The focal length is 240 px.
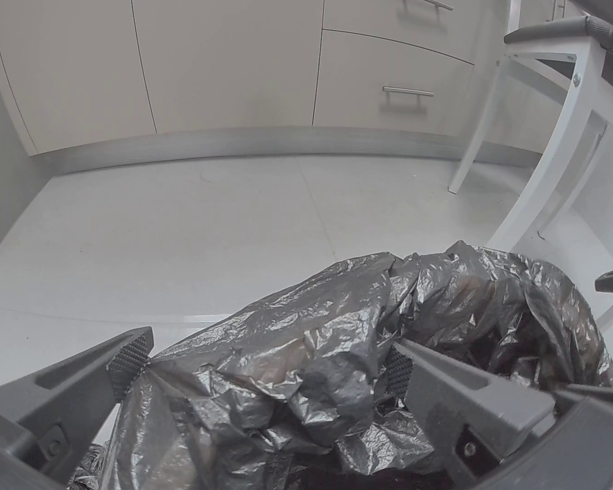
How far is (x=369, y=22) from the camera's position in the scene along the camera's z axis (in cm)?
36.9

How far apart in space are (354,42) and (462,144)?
1.873ft

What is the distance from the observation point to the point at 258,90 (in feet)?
1.426

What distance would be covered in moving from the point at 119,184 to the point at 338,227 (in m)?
0.542

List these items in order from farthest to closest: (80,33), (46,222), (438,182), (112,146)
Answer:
(438,182) → (112,146) → (46,222) → (80,33)

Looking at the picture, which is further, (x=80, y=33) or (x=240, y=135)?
(x=240, y=135)

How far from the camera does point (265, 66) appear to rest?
39.8 centimetres

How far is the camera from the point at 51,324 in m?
0.228

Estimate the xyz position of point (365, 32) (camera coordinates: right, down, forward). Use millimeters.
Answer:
(147, -438, 384)

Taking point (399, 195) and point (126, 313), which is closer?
point (126, 313)

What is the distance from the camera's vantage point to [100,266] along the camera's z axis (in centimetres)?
31.6

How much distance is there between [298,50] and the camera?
0.390 m

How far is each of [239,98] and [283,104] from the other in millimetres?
99

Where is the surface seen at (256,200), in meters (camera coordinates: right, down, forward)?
(-0.105, -0.094, 0.490)

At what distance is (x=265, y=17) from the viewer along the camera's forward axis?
32.3cm

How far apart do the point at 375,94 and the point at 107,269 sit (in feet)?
2.239

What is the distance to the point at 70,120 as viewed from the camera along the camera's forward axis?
32.6 centimetres

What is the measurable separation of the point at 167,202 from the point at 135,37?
35.8 centimetres

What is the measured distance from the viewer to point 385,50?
1.382ft

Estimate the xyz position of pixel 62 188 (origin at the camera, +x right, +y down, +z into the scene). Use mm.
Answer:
(-660, -143, 417)

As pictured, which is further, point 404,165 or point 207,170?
point 404,165

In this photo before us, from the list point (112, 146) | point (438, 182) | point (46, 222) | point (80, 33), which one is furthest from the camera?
point (438, 182)

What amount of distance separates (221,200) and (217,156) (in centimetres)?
19.8
